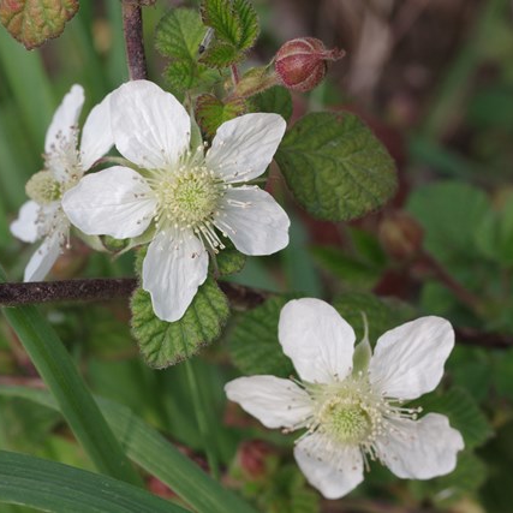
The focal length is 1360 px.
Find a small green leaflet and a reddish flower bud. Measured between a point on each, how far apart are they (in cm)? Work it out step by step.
Small green leaflet: pixel (336, 166), depth ≈ 20.5 cm
Reddish flower bud: pixel (304, 63), depth ≈ 18.8 cm
Offset in the image plane ≈ 1.4 cm
Depth offset = 20.5 - 18.8 = 1.7 cm
Total distance = √(offset in the image plane² + depth offset²) = √(1.4² + 1.7²) = 2.2 cm
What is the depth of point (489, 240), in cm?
27.2
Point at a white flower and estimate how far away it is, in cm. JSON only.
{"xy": [180, 191], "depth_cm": 19.9}
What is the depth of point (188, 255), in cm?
19.7
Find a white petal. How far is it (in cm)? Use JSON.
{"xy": [111, 203], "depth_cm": 19.6}
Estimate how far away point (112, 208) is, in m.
0.196
